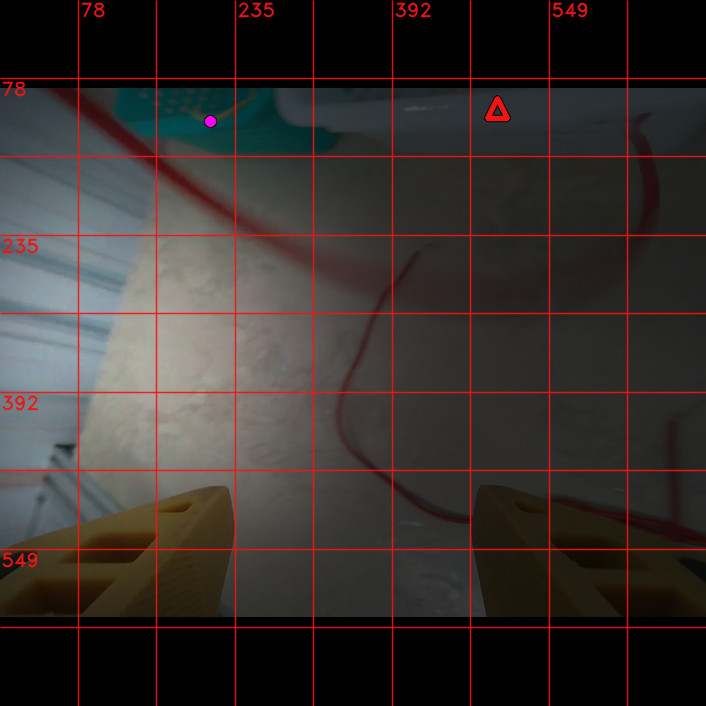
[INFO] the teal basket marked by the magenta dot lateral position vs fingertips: left: 0.11 m
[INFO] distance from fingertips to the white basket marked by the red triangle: 0.18 m
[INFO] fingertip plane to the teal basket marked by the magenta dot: 0.29 m
